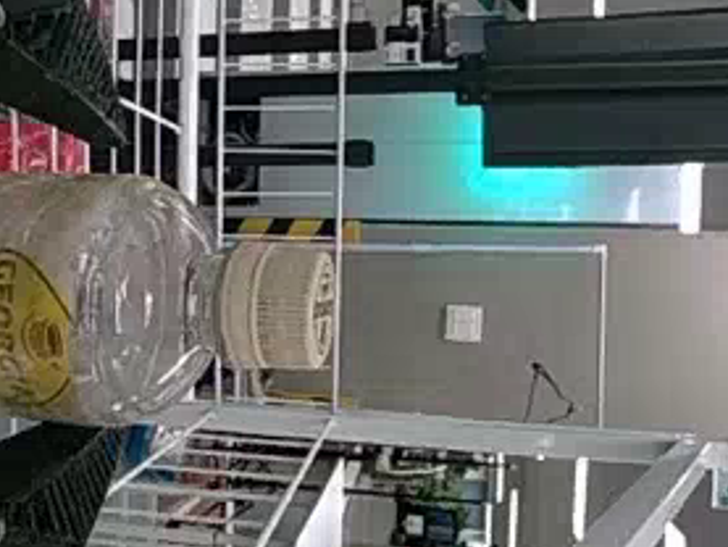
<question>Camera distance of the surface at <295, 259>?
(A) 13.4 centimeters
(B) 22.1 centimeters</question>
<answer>A</answer>
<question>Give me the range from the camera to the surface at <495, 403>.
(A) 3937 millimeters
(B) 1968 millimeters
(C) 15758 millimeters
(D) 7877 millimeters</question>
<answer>B</answer>
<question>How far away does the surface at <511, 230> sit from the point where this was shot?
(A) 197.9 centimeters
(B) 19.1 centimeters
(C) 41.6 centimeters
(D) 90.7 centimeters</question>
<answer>A</answer>
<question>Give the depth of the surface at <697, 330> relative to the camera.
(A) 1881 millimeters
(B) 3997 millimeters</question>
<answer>A</answer>
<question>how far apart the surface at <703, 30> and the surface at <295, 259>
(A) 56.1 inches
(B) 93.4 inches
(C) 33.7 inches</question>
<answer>A</answer>
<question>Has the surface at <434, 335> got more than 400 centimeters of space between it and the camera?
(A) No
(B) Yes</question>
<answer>A</answer>
